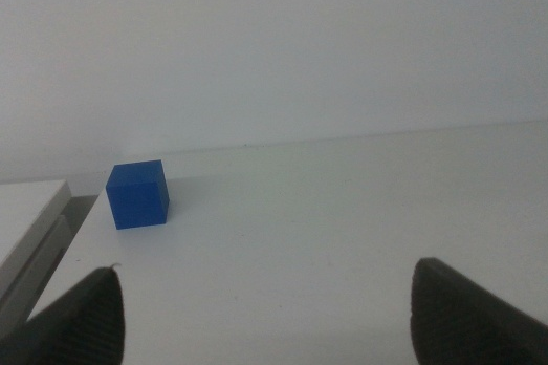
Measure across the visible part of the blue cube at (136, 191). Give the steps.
True span ~ 6.9 cm
Endpoints: (133, 162), (141, 226)
Apparent span = sqrt((141 - 133)**2 + (226 - 162)**2) = 64 px
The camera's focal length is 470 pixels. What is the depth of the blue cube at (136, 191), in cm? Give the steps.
Depth = focal length * true span / apparent span = 470 * 6.9 / 64 = 50.7 cm
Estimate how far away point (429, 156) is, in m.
0.56
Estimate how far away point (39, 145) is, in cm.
64.0
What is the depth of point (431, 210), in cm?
46.3
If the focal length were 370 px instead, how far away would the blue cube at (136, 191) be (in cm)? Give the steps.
Depth = focal length * true span / apparent span = 370 * 6.9 / 64 = 39.9 cm
